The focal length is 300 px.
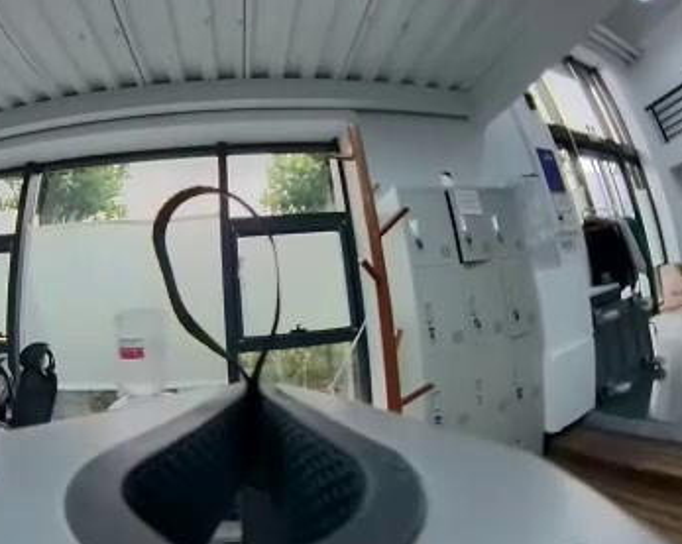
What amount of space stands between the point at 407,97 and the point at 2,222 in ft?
11.616

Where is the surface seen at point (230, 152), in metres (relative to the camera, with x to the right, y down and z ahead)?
(-0.827, -0.935, 2.064)

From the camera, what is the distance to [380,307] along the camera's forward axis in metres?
0.704

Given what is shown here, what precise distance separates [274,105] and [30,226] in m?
2.175

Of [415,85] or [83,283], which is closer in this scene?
[83,283]

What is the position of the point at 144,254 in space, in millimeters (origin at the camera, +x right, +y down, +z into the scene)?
(-1358, -99, 1765)

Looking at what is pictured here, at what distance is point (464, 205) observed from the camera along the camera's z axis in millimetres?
1735

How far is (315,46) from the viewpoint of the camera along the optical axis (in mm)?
1662

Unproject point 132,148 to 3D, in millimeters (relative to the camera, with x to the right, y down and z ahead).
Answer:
(-1557, -943, 1760)

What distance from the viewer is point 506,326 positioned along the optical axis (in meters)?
1.732

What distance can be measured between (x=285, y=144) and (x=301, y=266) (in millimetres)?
1001

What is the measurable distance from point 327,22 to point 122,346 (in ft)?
7.218

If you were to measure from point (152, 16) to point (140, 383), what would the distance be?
2.022 metres

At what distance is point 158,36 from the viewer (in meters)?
1.208

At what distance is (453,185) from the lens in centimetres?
173.5

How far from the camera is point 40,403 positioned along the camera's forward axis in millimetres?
910

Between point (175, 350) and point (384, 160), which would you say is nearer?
point (175, 350)

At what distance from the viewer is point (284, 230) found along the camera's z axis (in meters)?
2.092

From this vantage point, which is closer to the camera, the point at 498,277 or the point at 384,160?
the point at 498,277

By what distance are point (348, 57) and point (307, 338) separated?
6.599ft

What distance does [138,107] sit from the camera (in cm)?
150.5
